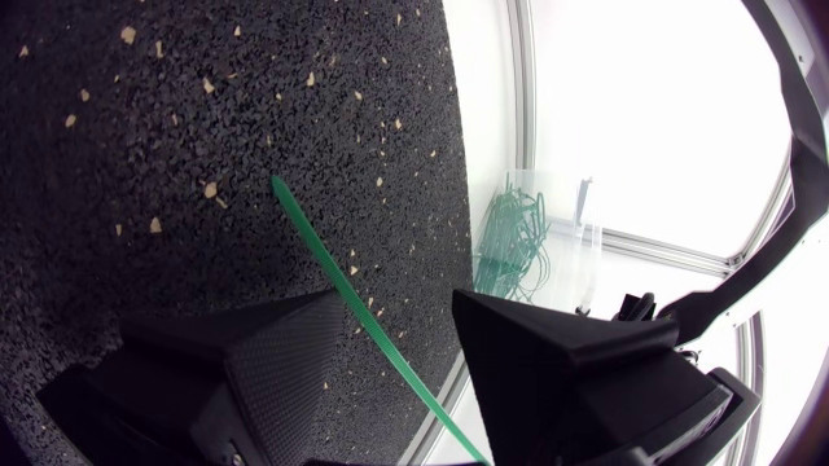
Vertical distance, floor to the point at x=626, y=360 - 12 cm
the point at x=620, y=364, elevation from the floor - 12 cm
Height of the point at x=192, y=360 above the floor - 4 cm
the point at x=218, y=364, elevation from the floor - 5 cm
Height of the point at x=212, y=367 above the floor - 5 cm
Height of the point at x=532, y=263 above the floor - 8 cm
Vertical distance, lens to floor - 9 cm
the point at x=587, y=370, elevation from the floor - 11 cm
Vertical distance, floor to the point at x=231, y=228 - 0 cm
